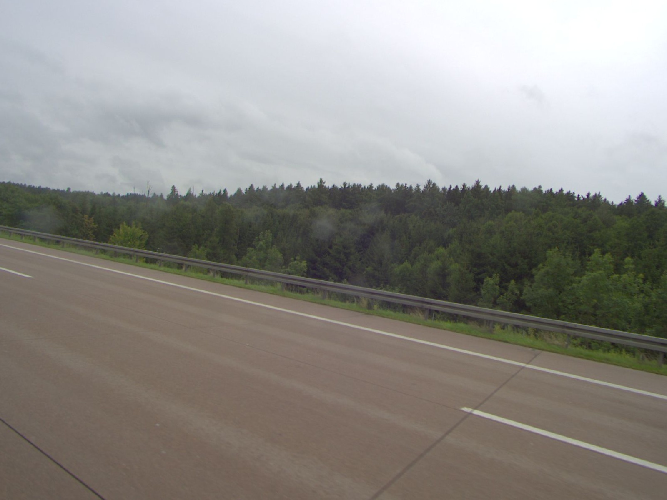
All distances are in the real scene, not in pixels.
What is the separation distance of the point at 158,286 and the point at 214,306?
3682 millimetres

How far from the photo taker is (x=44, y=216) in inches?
3152

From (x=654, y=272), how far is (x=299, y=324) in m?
44.2

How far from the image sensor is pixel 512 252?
42831mm

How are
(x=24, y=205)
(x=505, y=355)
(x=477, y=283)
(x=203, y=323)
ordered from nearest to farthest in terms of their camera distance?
(x=203, y=323)
(x=505, y=355)
(x=477, y=283)
(x=24, y=205)

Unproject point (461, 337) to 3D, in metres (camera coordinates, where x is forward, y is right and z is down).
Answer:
(10.54, 3.35, 2.19)

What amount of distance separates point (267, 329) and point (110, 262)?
15744mm

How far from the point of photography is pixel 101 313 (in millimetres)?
7794

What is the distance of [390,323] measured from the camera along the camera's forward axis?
1156cm

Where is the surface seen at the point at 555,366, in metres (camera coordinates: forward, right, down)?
(8.02, 4.48, 2.27)

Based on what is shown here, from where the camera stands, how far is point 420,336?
10.00m

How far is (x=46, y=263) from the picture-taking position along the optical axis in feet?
53.2

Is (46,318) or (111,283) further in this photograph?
(111,283)

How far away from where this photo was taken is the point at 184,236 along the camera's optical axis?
7654cm

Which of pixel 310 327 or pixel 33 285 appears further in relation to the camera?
pixel 33 285

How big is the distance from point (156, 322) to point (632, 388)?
8525mm

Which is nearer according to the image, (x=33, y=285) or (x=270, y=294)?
(x=33, y=285)

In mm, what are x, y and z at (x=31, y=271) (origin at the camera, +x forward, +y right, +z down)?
(12749, -8975, 636)

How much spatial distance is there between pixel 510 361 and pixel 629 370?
317cm

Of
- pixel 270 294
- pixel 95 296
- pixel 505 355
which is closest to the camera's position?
pixel 505 355

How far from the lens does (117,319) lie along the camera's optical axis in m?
7.32

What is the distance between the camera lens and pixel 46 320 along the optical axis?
6.58m

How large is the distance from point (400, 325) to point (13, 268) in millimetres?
11691
